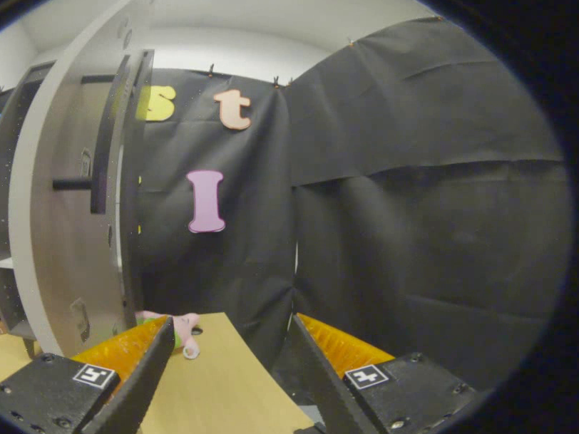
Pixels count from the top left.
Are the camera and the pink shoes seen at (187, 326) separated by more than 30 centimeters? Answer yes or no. Yes
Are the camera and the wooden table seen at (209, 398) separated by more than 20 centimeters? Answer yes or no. Yes
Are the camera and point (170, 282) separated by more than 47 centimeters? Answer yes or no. Yes
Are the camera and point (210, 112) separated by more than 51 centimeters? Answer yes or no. Yes
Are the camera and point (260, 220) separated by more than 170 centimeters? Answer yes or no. No
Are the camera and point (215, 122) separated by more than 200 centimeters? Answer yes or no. No
